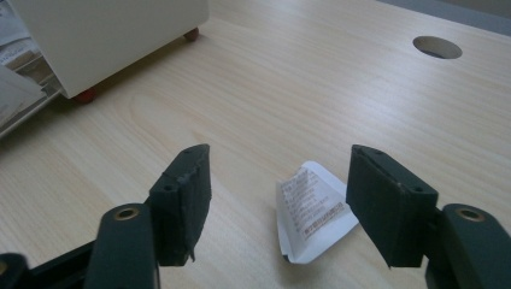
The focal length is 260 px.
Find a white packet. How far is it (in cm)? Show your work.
Pixel: (310, 211)
Opposite edges: (283, 181), (333, 244)
Apparent size = √((333 − 283)² + (244 − 181)²) = 80 px
Actual size ≈ 4.0 cm
Distance from the camera = focal length × actual size / apparent size = 260 × 4.0 / 80 = 13.0 cm
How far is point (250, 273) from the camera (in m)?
0.131
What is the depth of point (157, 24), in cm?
21.7
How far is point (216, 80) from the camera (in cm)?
23.3
